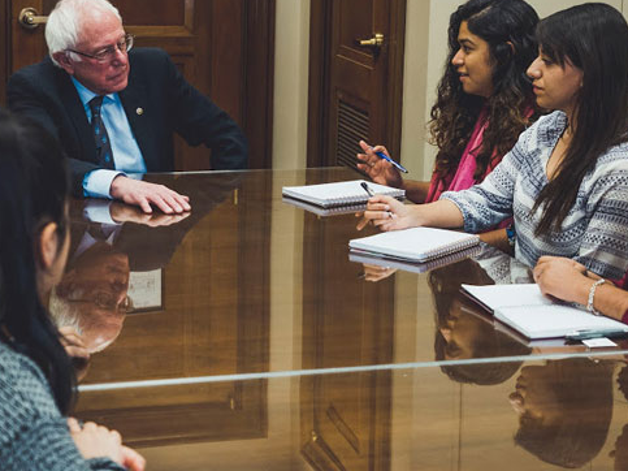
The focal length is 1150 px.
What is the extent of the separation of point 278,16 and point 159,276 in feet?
9.92

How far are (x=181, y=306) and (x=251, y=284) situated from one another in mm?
198

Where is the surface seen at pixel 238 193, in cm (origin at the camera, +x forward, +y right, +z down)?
(307, -20, -11)

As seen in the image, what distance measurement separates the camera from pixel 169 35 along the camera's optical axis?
4.99 m

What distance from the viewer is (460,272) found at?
233cm

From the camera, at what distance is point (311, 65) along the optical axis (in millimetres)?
5060

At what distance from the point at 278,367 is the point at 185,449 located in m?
0.35

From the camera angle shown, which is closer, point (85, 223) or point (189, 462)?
point (189, 462)

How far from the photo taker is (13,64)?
189 inches

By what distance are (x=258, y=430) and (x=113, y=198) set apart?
1.51 metres

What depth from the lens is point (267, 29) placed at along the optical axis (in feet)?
16.6

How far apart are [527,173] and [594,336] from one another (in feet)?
2.85

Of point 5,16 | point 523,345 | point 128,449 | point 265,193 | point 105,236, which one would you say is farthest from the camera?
point 5,16

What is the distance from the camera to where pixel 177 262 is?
2.37 m

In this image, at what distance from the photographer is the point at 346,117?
4751 mm

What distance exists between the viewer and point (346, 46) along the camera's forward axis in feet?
15.5

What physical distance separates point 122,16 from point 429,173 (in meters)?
1.62

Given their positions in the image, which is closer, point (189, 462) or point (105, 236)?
point (189, 462)

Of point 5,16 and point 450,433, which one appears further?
point 5,16

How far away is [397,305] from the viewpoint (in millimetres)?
2093

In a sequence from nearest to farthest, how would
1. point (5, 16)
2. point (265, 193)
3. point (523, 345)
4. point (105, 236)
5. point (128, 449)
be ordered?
1. point (128, 449)
2. point (523, 345)
3. point (105, 236)
4. point (265, 193)
5. point (5, 16)

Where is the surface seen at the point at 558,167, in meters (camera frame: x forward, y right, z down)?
(2.55, 0.54, -0.15)

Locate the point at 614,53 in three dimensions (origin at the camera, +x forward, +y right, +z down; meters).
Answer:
(2.49, 0.65, -0.39)
